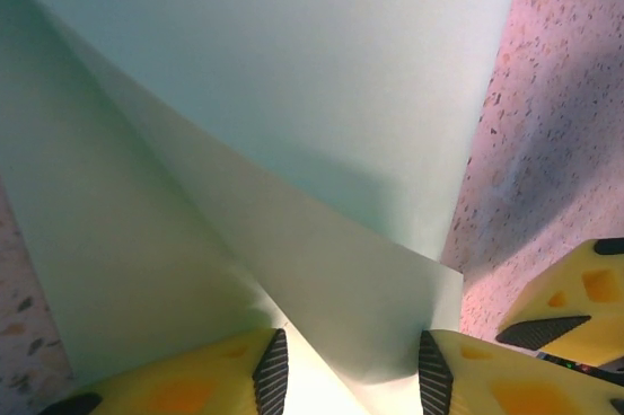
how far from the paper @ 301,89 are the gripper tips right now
5.6 cm

